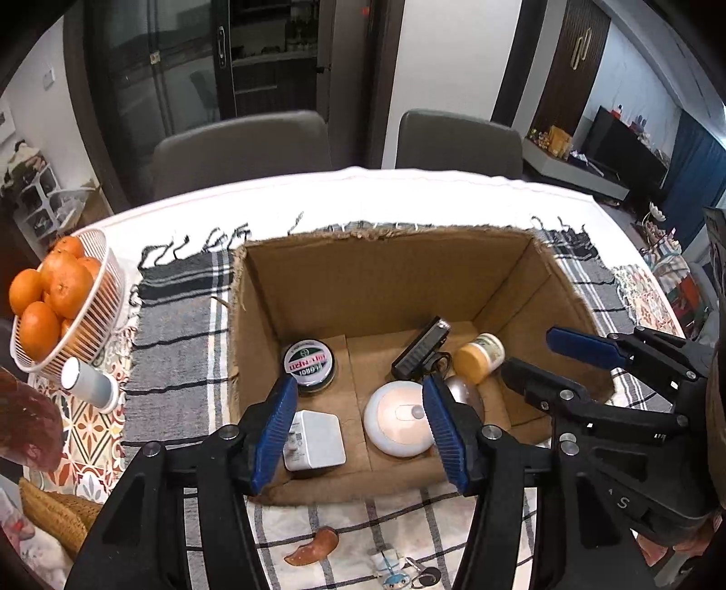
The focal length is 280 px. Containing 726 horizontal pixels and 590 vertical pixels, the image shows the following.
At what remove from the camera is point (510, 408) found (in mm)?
250

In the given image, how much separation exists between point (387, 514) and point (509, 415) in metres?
0.16

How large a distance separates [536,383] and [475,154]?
63.8 centimetres

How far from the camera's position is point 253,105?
7.424ft

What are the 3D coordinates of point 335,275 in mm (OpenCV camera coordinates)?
(-18, -24, 198)

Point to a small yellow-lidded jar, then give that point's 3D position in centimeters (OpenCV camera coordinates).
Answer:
(479,359), at (11.0, 4.7, 23.8)

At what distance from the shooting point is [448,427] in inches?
3.26

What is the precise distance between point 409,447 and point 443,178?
505 millimetres

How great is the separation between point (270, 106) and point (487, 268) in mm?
3189

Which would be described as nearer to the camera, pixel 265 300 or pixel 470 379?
pixel 265 300

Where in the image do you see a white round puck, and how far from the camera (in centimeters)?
(399,425), 21.6 centimeters

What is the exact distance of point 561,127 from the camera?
180.0 centimetres

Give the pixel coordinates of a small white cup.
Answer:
[89, 386]

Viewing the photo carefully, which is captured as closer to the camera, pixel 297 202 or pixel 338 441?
pixel 338 441

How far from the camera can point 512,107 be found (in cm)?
201.0

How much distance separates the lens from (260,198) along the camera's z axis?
43.0 cm

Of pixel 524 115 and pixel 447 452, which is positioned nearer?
pixel 447 452

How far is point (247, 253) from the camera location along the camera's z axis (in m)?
0.16

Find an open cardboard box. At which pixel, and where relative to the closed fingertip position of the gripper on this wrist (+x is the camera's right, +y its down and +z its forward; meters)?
(386, 272), offset (0.020, -0.061, 0.077)

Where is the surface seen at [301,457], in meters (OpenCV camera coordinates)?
(-0.041, 0.104, 0.174)

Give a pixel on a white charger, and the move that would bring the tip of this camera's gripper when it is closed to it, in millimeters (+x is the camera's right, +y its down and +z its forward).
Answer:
[316, 439], offset (-32, 61, 56)

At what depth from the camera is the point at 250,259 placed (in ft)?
0.54

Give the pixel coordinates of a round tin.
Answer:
(310,363)
